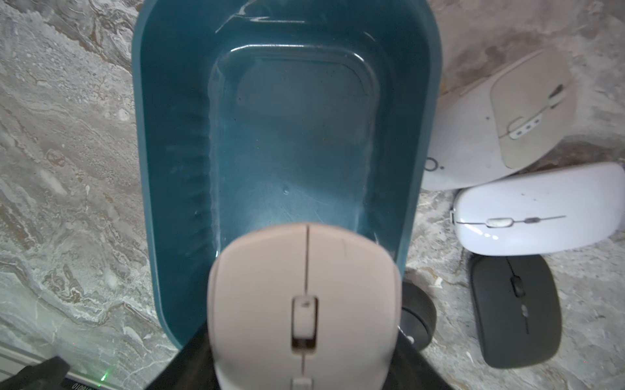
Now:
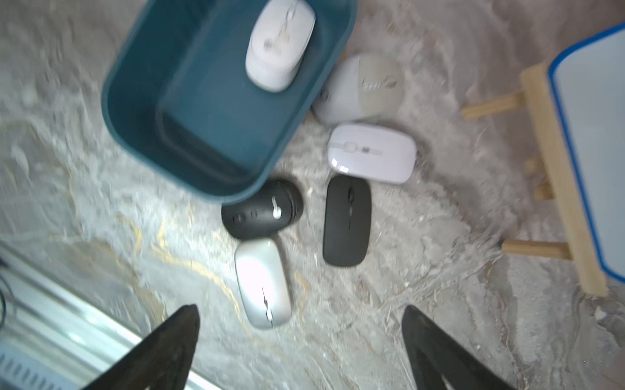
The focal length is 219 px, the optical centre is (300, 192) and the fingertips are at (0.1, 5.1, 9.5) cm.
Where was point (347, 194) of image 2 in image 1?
[511, 285]
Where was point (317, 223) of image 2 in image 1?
[462, 316]
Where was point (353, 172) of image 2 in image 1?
[514, 253]
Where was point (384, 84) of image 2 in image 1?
[550, 105]
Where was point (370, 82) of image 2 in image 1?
[524, 118]
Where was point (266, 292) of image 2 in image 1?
out of view
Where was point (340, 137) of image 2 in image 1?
[474, 210]
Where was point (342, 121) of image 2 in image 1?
[472, 185]
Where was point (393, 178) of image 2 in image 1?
[591, 240]
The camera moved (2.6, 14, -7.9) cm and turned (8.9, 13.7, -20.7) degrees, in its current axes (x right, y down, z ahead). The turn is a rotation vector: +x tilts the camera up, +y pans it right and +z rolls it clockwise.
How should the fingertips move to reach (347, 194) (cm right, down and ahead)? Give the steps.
In image 1: (511, 285)
Lens distortion: small
Without the rotation = (511, 285) rotated by (-8.9, -13.7, 20.7) degrees = (397, 366)
Shift in y = 366 - 194 = 172 px
Pixels from centre = 366 - 192 = 174 px
Depth = (focal length * move down - pixels from centre * move ahead) / shift = (219 * 14 - 174 * (-7.9)) / 172 = (3066 - (-1374.6)) / 172 = 4440.6 / 172 = 25.8 cm
Right of the camera = (x - centre x) * depth / focal length = (347 - 300) * 25.8 / 219 = 5.5 cm
Down from the camera = (y - centre y) * depth / focal length = (194 - 192) * 25.8 / 219 = 0.2 cm
From the fingertips = (right, down, depth) - fingertips = (5.5, 0.2, 25.8) - (0.1, 5.1, 9.5) = (5.4, -4.9, 16.3) cm
Is that point where the fingertips would close? no
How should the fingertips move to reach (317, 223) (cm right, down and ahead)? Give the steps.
In image 1: (462, 316)
Lens distortion: small
Without the rotation = (462, 316) rotated by (-8.9, -13.7, 20.7) degrees = (349, 389)
Shift in y = 389 - 223 = 166 px
Pixels from centre = 389 - 192 = 197 px
Depth = (focal length * move down - pixels from centre * move ahead) / shift = (219 * 14 - 197 * (-7.9)) / 166 = (3066 - (-1556.3)) / 166 = 4622.3 / 166 = 27.8 cm
Right of the camera ~ 2.2 cm
Down from the camera ~ 3.7 cm
From the fingertips = (right, down, depth) - fingertips = (2.2, 3.7, 27.8) - (0.1, 5.1, 9.5) = (2.1, -1.4, 18.3) cm
Is that point where the fingertips would close? no
